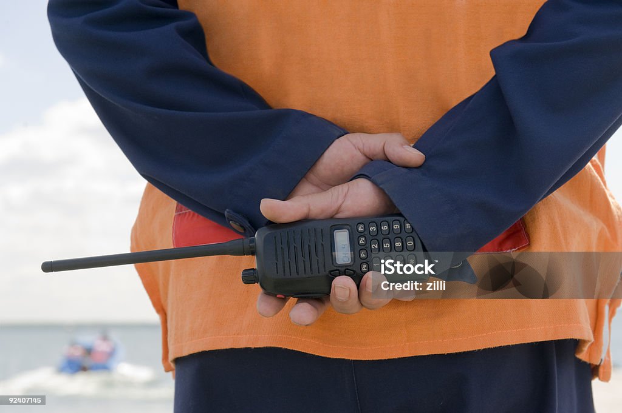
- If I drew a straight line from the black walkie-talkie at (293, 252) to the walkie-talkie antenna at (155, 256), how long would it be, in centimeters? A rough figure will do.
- approximately 10 centimeters
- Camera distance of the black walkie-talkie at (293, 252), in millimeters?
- approximately 632 millimeters
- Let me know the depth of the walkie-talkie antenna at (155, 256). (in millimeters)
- approximately 657 millimeters
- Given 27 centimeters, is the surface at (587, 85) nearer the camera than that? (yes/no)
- no
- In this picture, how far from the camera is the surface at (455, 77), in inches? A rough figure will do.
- approximately 28 inches
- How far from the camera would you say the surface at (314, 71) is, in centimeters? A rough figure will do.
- approximately 72 centimeters
